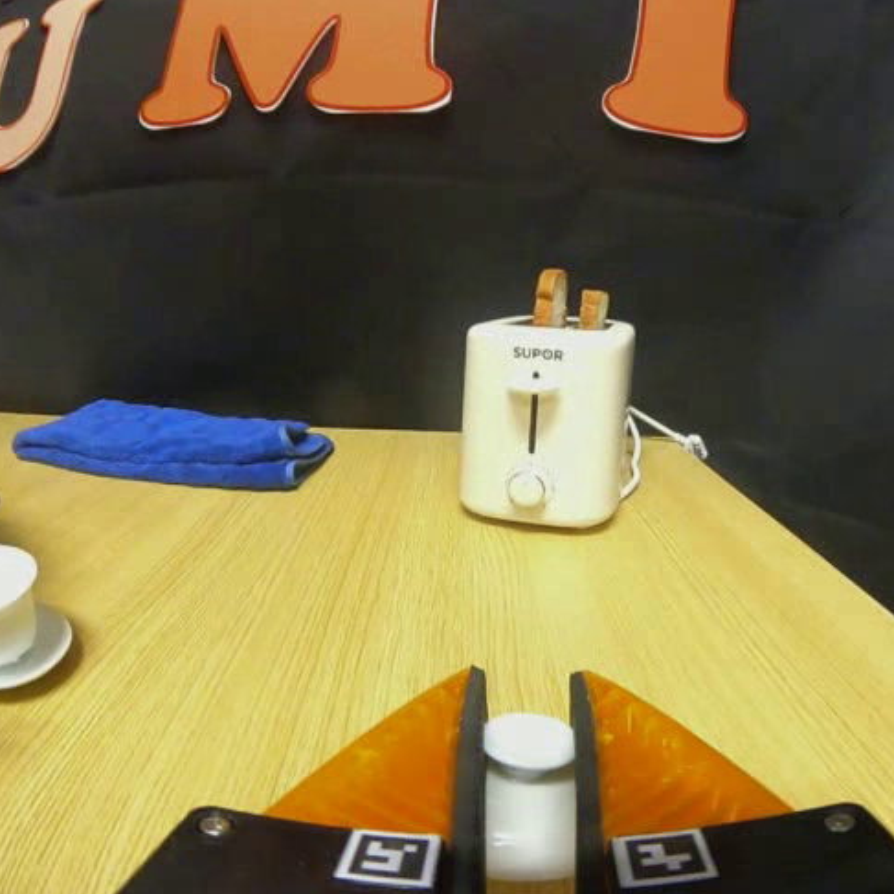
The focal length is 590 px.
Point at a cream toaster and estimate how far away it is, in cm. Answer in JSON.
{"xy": [544, 419], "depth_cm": 42.7}
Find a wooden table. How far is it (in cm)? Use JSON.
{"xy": [369, 612], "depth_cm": 31.1}
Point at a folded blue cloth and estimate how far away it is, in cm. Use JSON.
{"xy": [171, 447], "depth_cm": 50.8}
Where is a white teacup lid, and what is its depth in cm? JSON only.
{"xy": [529, 823], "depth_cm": 8.7}
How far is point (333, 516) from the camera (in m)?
0.447
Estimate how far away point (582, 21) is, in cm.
48.8
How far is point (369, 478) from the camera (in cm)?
54.6
